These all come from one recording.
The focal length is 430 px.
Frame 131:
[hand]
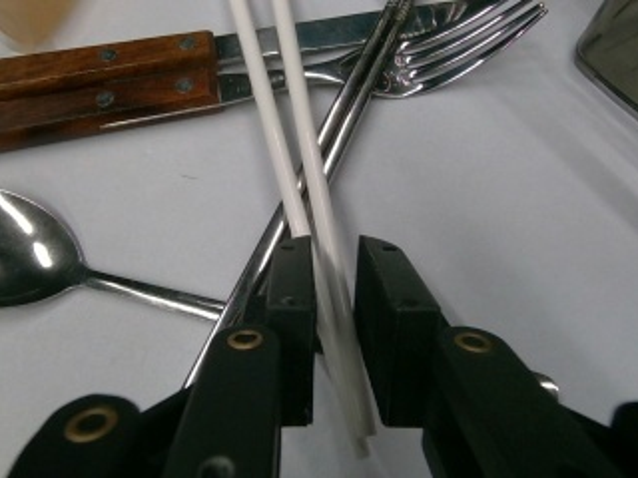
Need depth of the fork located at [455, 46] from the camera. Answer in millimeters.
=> ~149 millimetres
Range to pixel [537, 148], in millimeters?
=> ~139 millimetres
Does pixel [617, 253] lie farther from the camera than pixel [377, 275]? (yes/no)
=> yes
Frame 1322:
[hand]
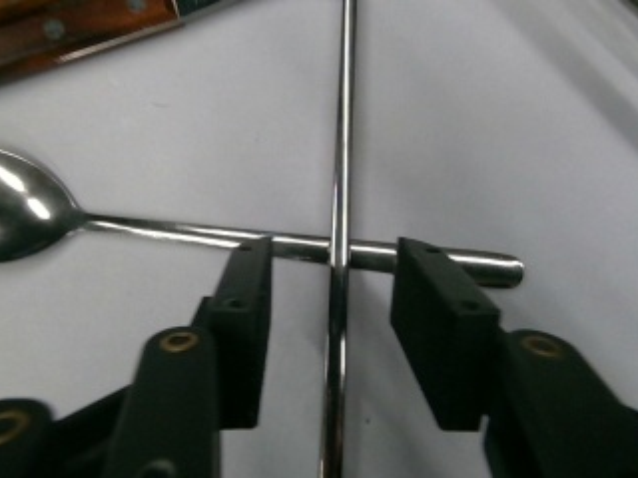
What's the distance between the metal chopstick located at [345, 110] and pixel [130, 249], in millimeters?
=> ~78 millimetres
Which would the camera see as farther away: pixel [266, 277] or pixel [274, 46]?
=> pixel [274, 46]
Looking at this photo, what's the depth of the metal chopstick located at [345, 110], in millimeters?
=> ~133 millimetres
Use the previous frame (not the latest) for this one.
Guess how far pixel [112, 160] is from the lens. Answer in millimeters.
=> ~140 millimetres
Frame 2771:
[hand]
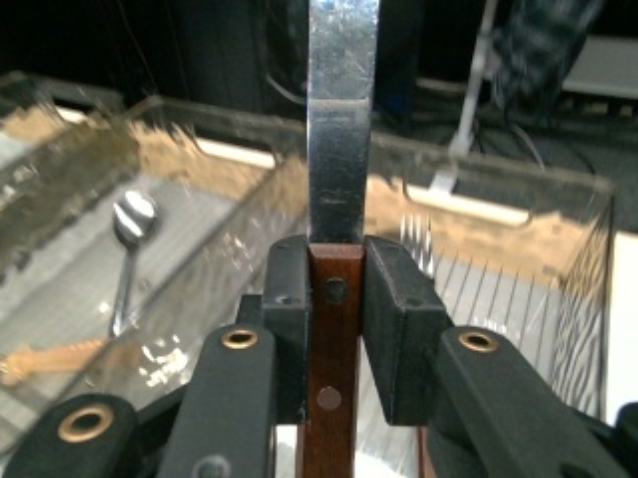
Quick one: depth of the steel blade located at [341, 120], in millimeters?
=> ~88 millimetres
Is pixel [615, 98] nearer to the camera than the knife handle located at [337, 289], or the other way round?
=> the knife handle located at [337, 289]
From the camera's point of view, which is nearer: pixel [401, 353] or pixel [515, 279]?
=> pixel [401, 353]
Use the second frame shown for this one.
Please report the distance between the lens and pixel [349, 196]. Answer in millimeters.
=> ~131 millimetres
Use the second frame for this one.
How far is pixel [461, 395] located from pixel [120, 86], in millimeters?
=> ~130 millimetres
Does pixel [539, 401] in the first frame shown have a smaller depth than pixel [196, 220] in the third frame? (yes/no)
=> yes
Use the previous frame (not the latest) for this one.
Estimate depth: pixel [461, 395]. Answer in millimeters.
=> ~73 millimetres
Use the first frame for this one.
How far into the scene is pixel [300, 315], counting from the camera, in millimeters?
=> ~70 millimetres
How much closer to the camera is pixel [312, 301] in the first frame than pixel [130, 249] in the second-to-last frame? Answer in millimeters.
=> 55 millimetres
